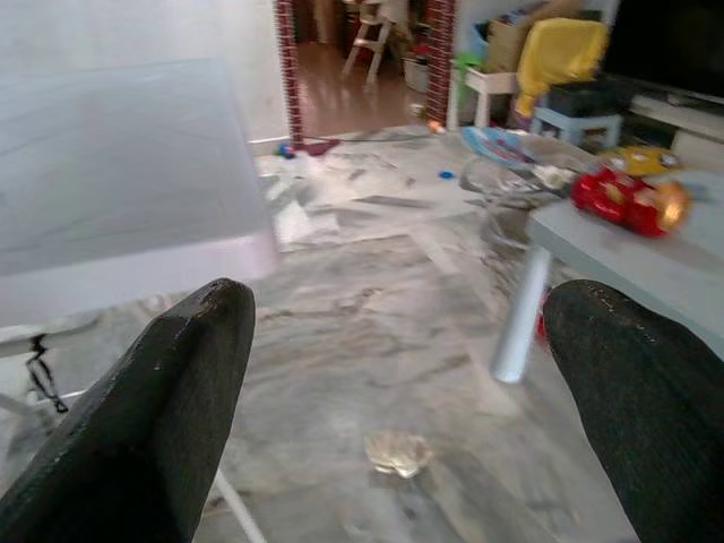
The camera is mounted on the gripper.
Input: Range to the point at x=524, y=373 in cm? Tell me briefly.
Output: 116 cm.
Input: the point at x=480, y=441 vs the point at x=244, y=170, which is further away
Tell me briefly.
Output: The point at x=480, y=441 is deeper.
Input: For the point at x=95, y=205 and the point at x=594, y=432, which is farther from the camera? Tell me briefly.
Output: Looks like the point at x=95, y=205.
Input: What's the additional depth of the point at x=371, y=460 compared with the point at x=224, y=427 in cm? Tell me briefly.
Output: The point at x=371, y=460 is farther by 90 cm.
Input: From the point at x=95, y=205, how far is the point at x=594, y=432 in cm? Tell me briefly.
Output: 47 cm or so.
